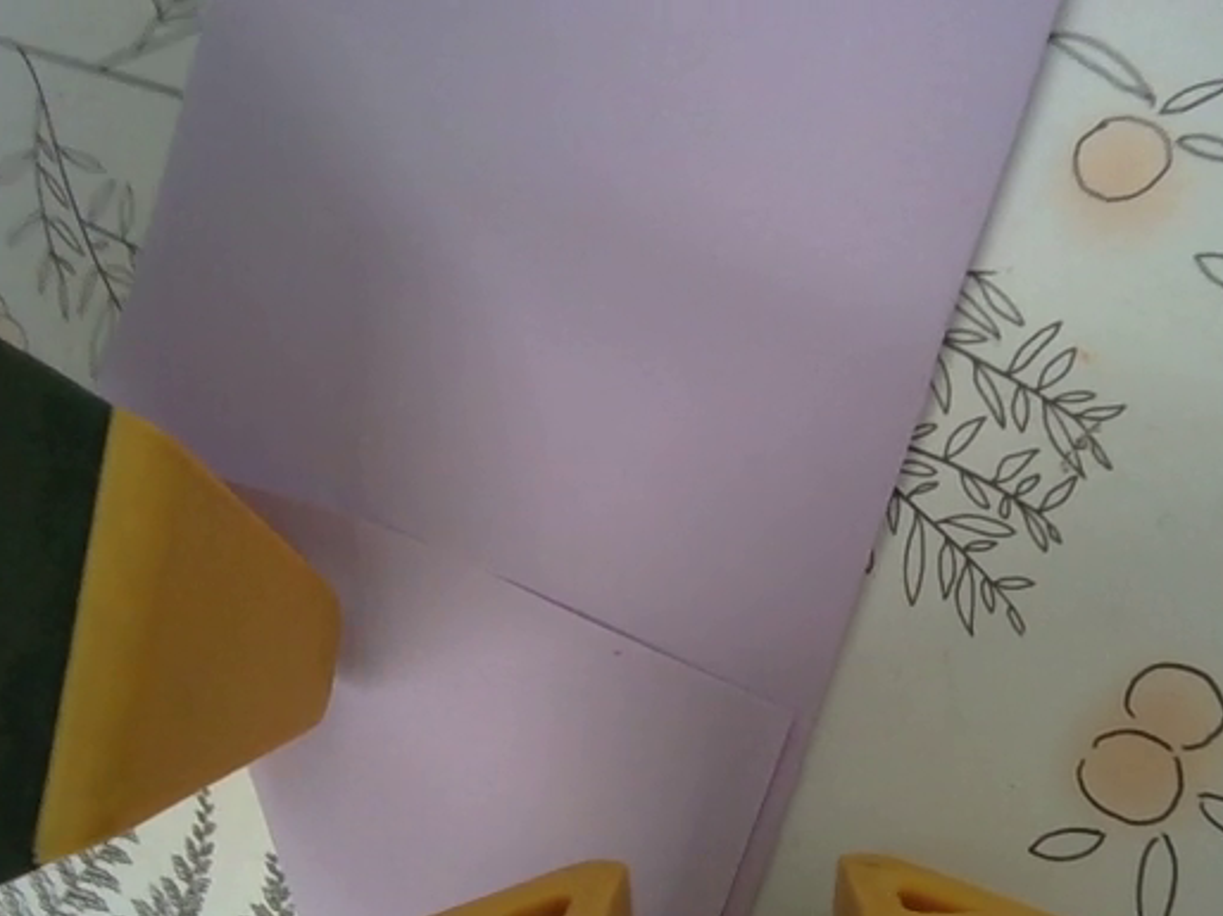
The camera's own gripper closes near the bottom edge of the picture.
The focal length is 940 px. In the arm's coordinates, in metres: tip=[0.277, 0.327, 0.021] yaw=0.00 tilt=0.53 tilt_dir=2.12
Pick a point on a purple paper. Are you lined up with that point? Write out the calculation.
Purple paper: pixel (560, 289)
Where the gripper would land: (752, 884)
Gap right in the image ≈ -0.021 m
Gap up in the image ≈ 0.065 m
Image right, in the arm's axes = (cos(yaw), sin(yaw)) = (cos(0.00), sin(0.00)) = (1.000, 0.000)
Image up, in the arm's axes = (-sin(yaw), cos(yaw)) = (0.000, 1.000)
Move = gap right * image right + gap up * image up = -0.021 * (1.000, 0.000) + 0.065 * (0.000, 1.000) = (-0.021, 0.065) m
New position = tip + move = (0.277, 0.327) + (-0.021, 0.065) = (0.256, 0.392) m
Length of the move = sqrt((-0.021)^2 + 0.065^2) = 0.068 m
Lined up (within 0.02 m)? 0.068 >= 0.02, so no
